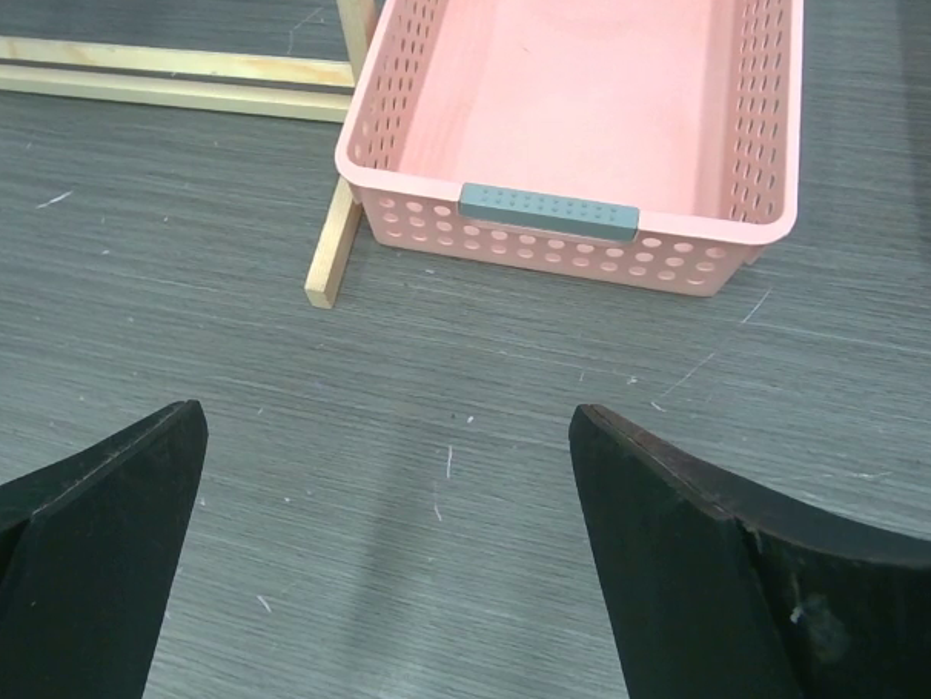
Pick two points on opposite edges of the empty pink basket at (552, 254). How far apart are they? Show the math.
True size ≈ 21.0 cm
Edges: (347, 120), (800, 130)
Size in pixels = sqrt((800 - 347)^2 + (130 - 120)^2) = 453 px
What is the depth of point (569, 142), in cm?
40.7
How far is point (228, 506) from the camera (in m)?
0.34
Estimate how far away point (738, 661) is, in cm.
7.8
